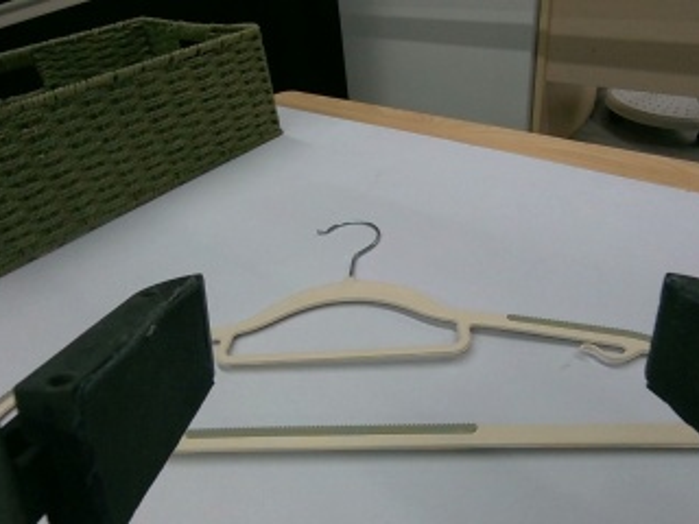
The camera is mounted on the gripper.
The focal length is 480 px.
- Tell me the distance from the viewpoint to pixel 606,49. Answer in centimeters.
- about 126.6 centimeters
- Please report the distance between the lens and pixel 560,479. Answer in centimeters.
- about 20.4 centimeters
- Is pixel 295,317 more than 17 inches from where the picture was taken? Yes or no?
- no
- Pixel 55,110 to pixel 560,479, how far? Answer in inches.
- about 17.6 inches
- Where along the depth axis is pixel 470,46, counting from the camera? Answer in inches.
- about 58.0 inches
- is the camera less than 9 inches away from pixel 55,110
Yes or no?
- no
